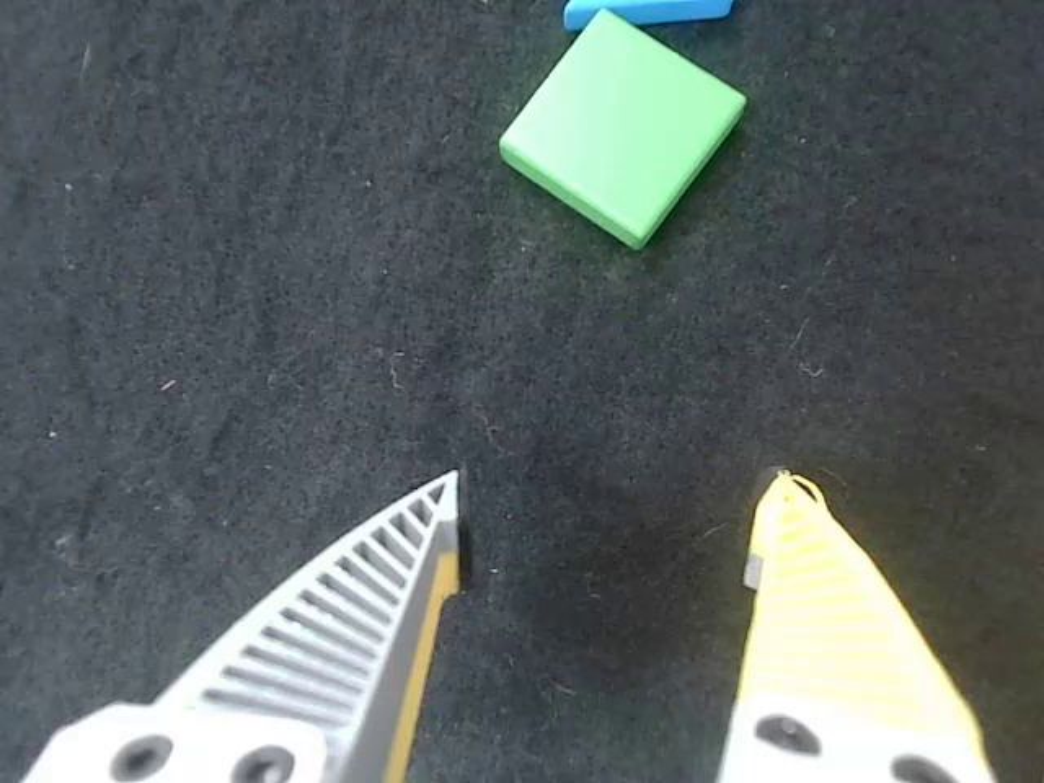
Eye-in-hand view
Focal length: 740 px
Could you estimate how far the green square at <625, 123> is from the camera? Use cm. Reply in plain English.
In this image, the depth of the green square at <625, 123> is roughly 14.7 centimeters.
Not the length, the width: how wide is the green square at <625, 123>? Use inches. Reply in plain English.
The span of the green square at <625, 123> from edge to edge is 1.4 inches.
